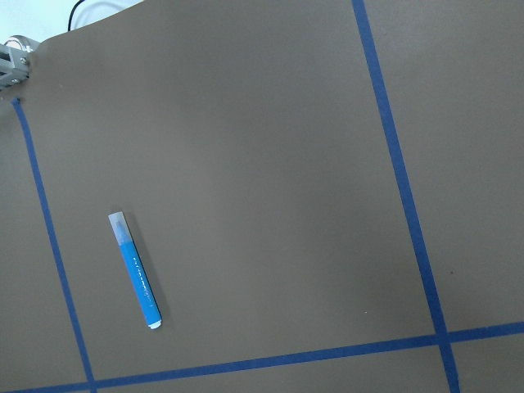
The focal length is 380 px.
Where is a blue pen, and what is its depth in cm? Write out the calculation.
Pixel: (128, 250)
Opposite edges: (115, 212), (156, 327)
Apparent size = sqrt((156 - 115)^2 + (327 - 212)^2) = 122 px
Actual size: about 13.3 cm
Depth = focal length * actual size / apparent size = 380 * 13.3 / 122 = 41.4 cm
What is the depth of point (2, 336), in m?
0.484
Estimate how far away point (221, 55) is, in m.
0.384
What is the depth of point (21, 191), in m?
0.462
